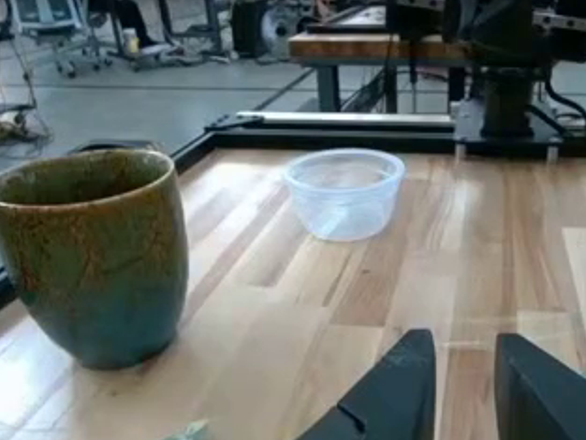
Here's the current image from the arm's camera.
In this picture, how far from the camera is the spot at [558, 118], in centimeters? Digits only.
74.9
Tell me the distance from the camera to the spot at [94, 298]. I need it in centimeters. Digits only.
38.0
As seen in the photo, which lies farther from the camera: the spot at [294, 118] or the spot at [285, 341]?
spot at [294, 118]
which is nearer, the spot at [345, 122] or the spot at [285, 416]
spot at [285, 416]
